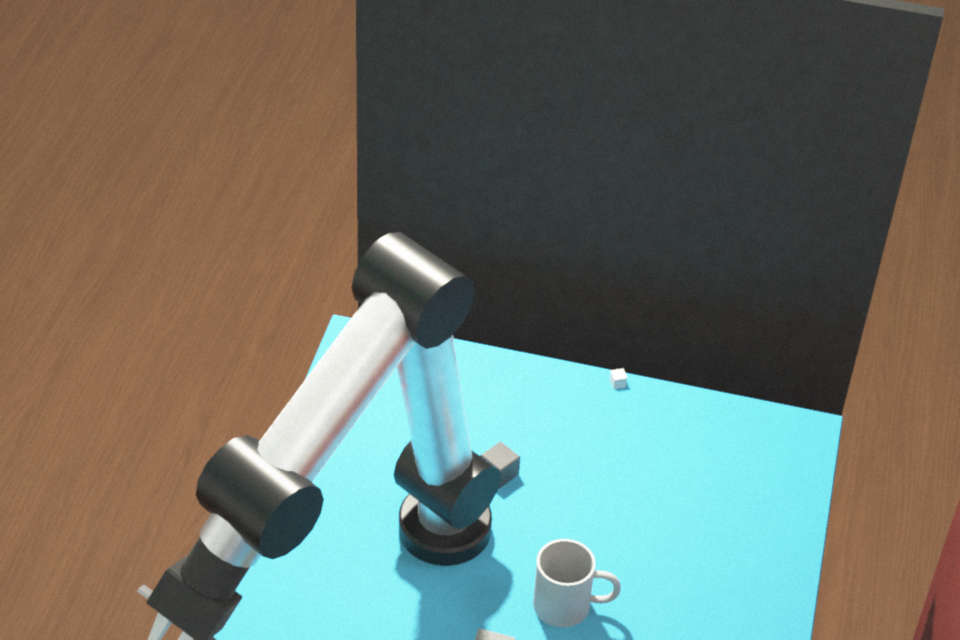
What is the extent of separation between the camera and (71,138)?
4.447 m

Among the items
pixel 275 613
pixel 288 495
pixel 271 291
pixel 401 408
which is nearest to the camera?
pixel 288 495

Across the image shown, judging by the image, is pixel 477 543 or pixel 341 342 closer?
pixel 341 342

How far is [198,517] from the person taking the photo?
11.972 feet

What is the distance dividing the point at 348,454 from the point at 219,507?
59.0 cm

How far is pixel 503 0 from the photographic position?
2577mm

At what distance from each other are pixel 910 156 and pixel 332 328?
2.155 metres

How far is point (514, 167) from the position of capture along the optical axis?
277.3 centimetres

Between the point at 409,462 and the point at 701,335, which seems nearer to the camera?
the point at 409,462

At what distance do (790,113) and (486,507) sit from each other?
2.229 ft

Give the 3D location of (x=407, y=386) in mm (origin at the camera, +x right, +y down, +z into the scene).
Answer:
(-86, 79, 2263)

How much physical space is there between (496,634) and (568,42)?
0.812 meters

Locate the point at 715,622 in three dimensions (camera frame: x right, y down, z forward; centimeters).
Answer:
(30.4, 39.1, 245.5)

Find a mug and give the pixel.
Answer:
(567, 583)

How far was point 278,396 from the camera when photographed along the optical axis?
12.745 ft

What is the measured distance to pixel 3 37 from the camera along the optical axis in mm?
4717

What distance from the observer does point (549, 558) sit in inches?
96.28

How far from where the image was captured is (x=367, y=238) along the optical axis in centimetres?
294.1
